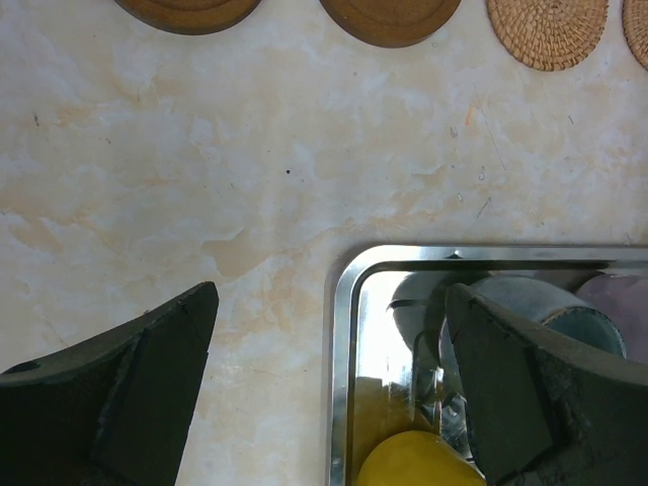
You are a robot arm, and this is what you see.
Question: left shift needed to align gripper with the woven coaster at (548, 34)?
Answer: no

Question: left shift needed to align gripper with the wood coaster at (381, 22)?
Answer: no

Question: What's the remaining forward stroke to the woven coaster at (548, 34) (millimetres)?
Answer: 229

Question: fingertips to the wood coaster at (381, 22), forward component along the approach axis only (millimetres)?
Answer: 194

